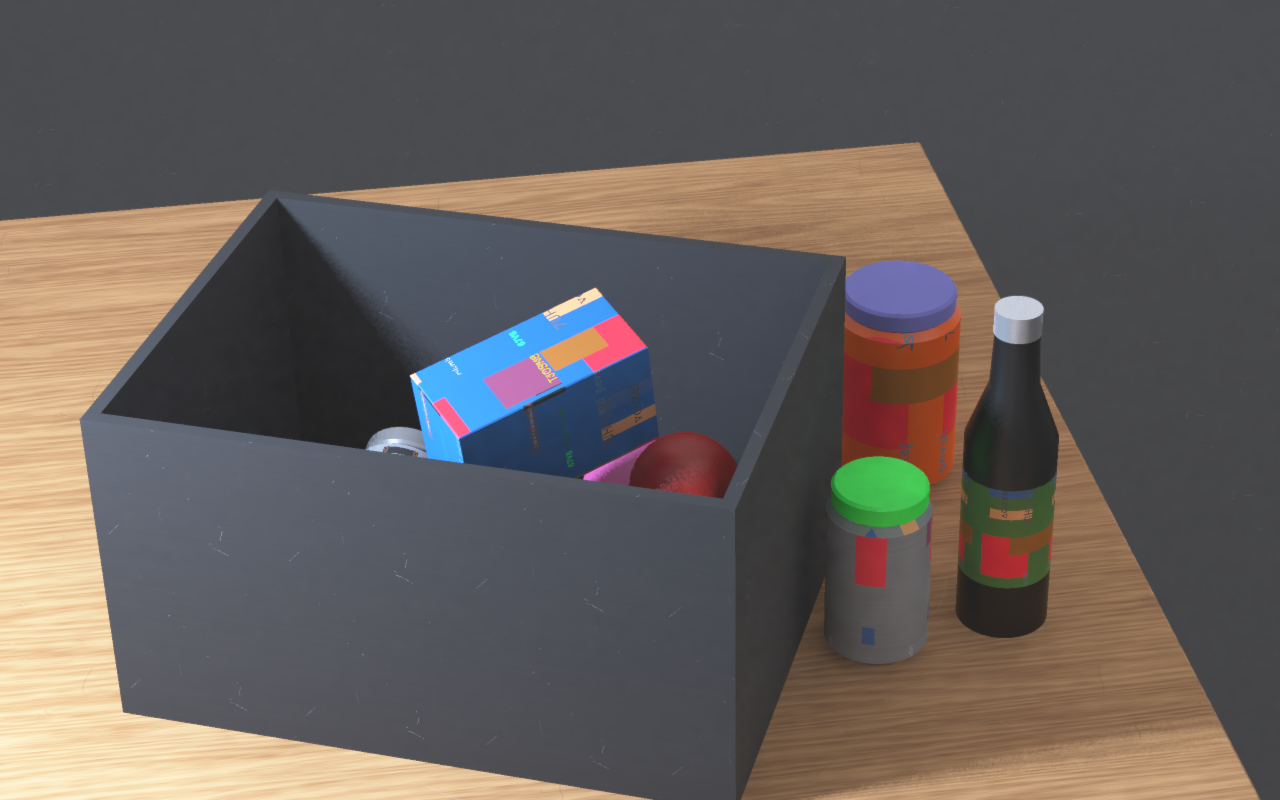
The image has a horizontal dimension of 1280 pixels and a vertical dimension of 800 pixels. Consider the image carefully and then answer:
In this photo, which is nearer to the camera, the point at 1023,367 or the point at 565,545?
the point at 565,545

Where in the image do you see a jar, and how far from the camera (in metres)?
(877, 561), 1.757 metres

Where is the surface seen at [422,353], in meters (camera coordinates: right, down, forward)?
(-0.150, -0.032, 1.935)

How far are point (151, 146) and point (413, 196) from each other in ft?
6.122

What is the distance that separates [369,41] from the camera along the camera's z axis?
4.448 m

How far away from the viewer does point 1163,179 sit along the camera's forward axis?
157.35 inches

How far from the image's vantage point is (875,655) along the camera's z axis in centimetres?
179.6

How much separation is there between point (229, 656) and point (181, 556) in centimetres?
7.5

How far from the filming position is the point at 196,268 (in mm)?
2272

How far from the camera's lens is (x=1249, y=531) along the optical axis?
325.0 cm

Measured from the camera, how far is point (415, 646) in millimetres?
1687

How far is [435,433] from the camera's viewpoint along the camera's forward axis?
1.681 metres

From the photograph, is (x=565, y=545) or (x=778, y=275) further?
(x=778, y=275)

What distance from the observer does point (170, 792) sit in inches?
67.49

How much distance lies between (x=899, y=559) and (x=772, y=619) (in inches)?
3.73

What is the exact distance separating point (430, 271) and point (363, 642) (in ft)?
1.014

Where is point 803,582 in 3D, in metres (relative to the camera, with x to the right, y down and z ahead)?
(0.106, 0.118, 1.814)

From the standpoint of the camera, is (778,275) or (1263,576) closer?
(778,275)
